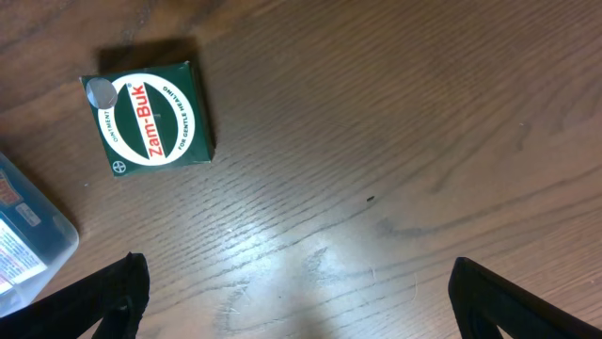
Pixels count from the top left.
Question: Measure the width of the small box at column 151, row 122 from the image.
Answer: 62 mm

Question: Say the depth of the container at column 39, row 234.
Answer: 201 mm

